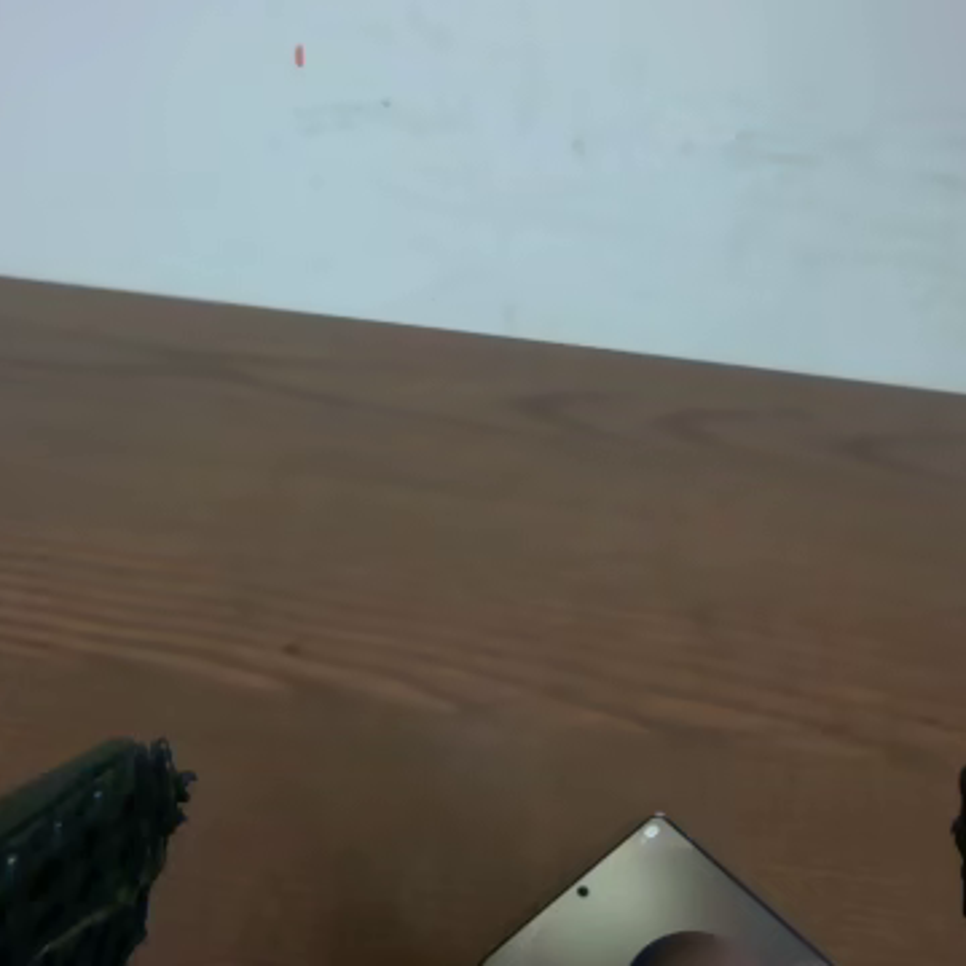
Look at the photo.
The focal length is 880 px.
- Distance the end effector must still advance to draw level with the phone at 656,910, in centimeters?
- About 9.9 centimeters
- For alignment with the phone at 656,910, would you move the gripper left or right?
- Right
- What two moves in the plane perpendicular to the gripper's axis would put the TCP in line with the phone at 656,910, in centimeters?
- 2.5 centimeters to the right / 14.7 centimeters down
